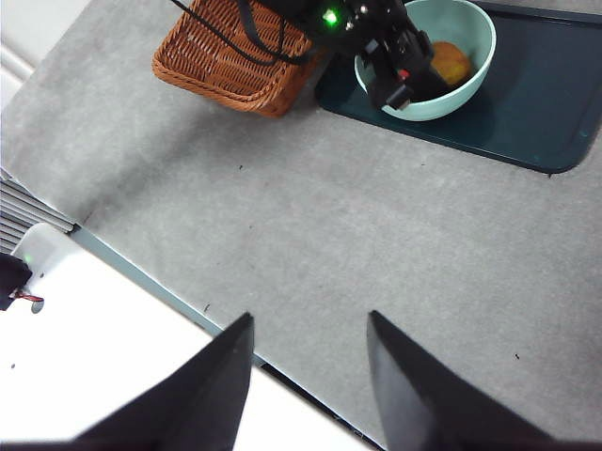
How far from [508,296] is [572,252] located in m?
0.06

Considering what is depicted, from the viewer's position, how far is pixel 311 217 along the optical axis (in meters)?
0.41

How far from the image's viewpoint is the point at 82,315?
0.47 m

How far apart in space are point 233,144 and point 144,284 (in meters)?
0.18

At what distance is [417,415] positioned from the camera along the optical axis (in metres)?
0.08

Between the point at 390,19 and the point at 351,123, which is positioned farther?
the point at 351,123

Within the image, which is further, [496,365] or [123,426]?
[496,365]

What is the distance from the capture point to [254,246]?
42.5 cm

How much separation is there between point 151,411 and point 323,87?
0.44 metres

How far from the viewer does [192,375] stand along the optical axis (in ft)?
0.28

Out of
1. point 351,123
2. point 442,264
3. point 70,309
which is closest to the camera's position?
point 442,264

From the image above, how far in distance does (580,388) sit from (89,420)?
42.2cm

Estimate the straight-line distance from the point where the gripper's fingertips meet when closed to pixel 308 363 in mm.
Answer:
254

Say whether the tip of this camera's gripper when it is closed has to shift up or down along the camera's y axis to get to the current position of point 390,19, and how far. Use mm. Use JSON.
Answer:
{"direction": "up", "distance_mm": 185}

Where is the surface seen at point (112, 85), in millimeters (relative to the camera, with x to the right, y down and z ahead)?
(-284, -202, 617)

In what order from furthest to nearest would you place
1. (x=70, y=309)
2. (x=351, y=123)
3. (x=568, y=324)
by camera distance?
1. (x=70, y=309)
2. (x=351, y=123)
3. (x=568, y=324)

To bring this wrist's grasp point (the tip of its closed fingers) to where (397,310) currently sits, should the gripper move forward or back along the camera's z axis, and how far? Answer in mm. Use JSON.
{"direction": "forward", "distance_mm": 229}

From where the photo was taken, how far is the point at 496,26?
16.60 inches

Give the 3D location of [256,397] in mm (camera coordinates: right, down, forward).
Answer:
(-45, 149, 365)

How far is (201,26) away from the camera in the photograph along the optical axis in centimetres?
52.8

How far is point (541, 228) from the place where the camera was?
337 mm

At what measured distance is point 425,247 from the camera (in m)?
0.36

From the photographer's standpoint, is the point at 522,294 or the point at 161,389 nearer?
the point at 161,389

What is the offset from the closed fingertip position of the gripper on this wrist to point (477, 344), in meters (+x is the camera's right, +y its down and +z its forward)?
(0.126, 0.061, 0.198)

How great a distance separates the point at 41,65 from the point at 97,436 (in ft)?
2.69

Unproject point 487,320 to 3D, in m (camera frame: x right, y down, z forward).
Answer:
(0.137, 0.074, 0.325)

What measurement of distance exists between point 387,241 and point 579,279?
0.15 meters
